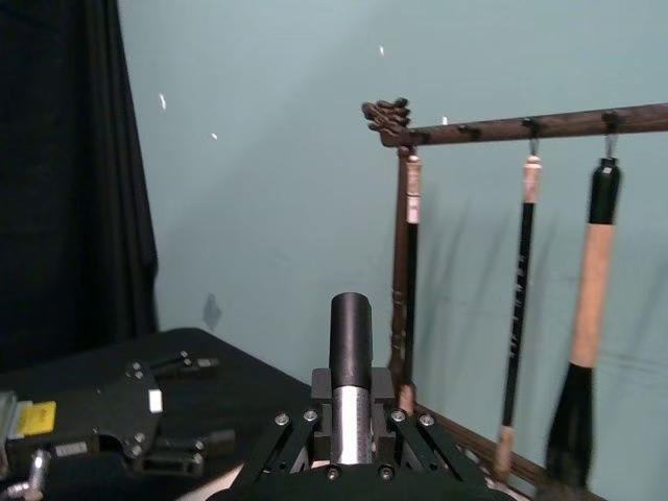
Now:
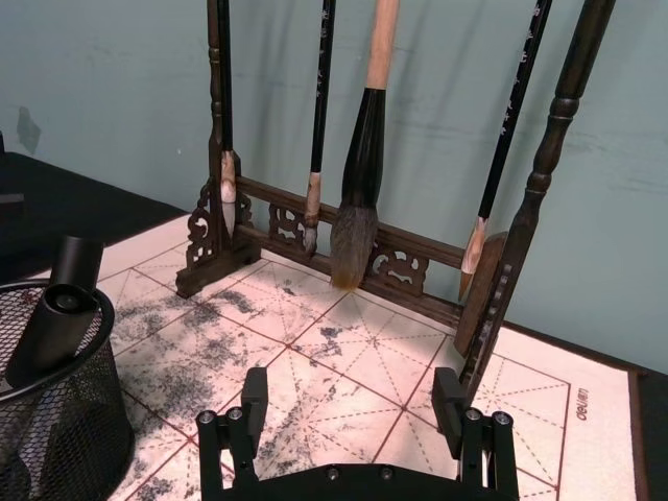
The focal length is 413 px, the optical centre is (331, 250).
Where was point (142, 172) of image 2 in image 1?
[304, 359]
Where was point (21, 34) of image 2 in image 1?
[221, 242]
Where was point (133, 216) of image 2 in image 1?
[296, 408]
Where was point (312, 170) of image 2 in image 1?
[504, 424]
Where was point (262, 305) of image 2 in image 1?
out of view
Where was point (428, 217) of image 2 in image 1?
[632, 457]
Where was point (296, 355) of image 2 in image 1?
out of view
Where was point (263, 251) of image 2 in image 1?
hidden
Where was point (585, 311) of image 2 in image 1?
out of view
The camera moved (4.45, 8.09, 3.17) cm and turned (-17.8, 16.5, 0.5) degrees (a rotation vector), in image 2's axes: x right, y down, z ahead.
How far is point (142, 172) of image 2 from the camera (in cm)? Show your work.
Match in image 1: (304, 359)
Lens distortion: small
With the camera's turn undone = (304, 359) rotated by (17.8, -16.5, -0.5) degrees = (181, 231)
Disparity in y = 231 − 172 = 59 px
Pixels from centre = 231 − 250 = -19 px
Depth = (focal length × move down − pixels from centre × move ahead) / disparity = (413 × 8.09 − (-19) × 3.17) / 59 = (3341.17 − (-60.23)) / 59 = 3401.4 / 59 = 57.7 cm
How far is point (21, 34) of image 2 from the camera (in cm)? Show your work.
Match in image 1: (221, 242)
Lens distortion: small
With the camera's turn undone = (221, 242) rotated by (17.8, -16.5, -0.5) degrees = (65, 99)
Disparity in y = 99 − 34 = 65 px
Pixels from centre = 99 − 250 = -151 px
Depth = (focal length × move down − pixels from centre × move ahead) / disparity = (413 × 8.09 − (-151) × 3.17) / 65 = (3341.17 − (-478.67)) / 65 = 3819.84 / 65 = 58.8 cm
